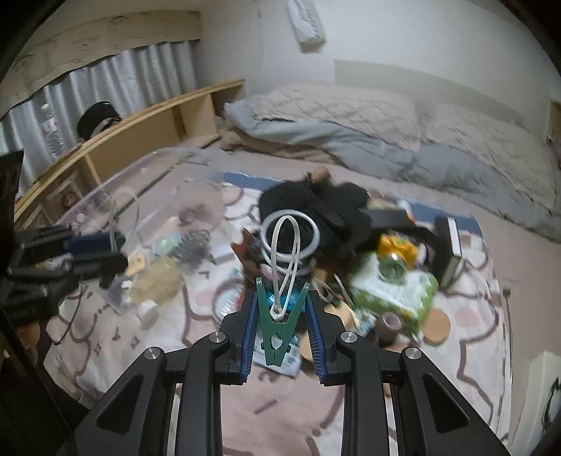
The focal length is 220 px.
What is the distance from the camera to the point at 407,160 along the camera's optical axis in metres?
0.61

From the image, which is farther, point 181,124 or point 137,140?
point 181,124

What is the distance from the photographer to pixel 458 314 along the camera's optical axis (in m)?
0.29

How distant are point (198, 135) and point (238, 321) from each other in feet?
4.18

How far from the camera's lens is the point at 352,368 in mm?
63

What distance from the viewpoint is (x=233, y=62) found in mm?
991

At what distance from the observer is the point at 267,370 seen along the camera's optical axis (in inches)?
11.07

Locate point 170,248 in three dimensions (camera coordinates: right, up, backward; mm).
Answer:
(-199, -13, -350)

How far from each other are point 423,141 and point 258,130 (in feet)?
2.08

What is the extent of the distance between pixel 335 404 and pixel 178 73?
1602 millimetres

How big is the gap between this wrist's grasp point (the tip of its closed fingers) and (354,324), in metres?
0.19

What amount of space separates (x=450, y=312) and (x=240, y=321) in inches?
15.77

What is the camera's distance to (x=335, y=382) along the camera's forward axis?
0.07m

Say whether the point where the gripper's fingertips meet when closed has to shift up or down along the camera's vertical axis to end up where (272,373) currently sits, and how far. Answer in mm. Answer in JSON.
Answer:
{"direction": "down", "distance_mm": 158}

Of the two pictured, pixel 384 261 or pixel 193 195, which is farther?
pixel 193 195

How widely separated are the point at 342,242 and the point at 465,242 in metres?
0.36

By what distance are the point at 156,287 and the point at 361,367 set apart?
0.41 m

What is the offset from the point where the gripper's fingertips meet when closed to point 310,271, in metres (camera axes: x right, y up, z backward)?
(0.038, -0.006, -0.176)

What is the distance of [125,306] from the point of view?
364 mm

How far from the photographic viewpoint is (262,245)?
31.5 cm

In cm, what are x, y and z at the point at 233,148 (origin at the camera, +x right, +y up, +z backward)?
(-22.3, 42.7, -91.3)

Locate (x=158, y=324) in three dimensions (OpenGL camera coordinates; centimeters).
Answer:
(-23.7, -15.9, -34.6)

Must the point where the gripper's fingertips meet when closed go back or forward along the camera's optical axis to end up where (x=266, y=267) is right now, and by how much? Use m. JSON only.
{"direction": "forward", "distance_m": 0.169}

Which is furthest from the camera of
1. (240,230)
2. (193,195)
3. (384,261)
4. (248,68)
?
(248,68)

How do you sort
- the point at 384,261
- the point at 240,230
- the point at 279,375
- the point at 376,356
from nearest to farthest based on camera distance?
the point at 376,356 < the point at 279,375 < the point at 384,261 < the point at 240,230

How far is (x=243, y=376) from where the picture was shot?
0.07 meters

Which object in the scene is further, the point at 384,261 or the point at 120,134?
the point at 120,134
